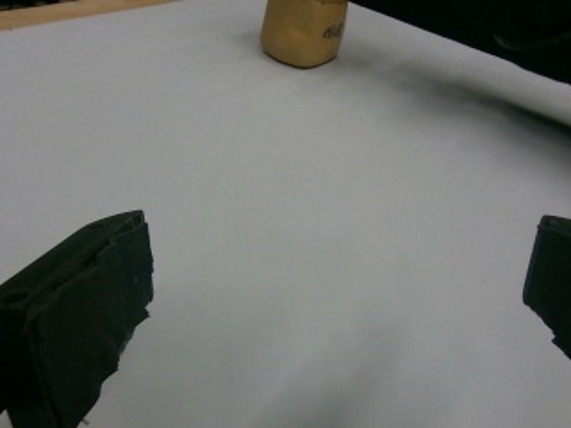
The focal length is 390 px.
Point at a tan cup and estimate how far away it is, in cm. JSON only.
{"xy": [304, 32], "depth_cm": 34.3}
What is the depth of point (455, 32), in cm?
53.1
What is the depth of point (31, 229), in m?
0.184
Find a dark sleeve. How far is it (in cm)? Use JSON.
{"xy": [548, 49], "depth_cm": 32.7}
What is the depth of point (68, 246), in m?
0.073
